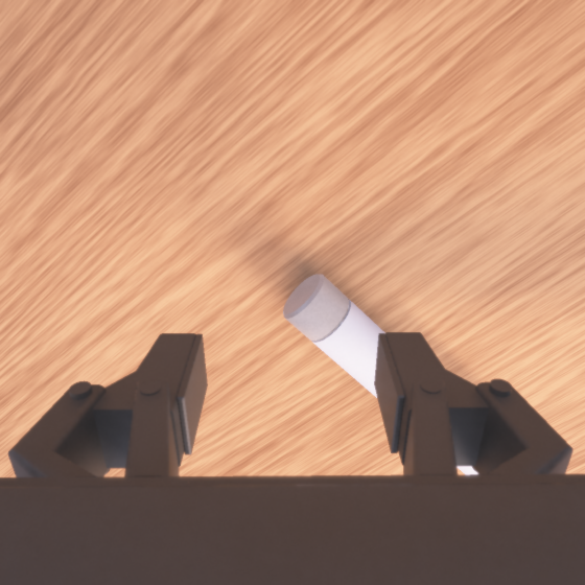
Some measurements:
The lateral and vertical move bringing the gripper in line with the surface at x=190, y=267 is 3.3 cm to the left and 1.0 cm up.
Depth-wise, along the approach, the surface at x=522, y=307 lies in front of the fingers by 3.7 cm.
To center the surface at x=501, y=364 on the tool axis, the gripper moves 7.7 cm to the right and 2.8 cm down.
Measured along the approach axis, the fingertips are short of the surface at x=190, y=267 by 3.9 cm.
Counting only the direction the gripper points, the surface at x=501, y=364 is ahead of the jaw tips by 3.7 cm.
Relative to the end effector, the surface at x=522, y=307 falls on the right.
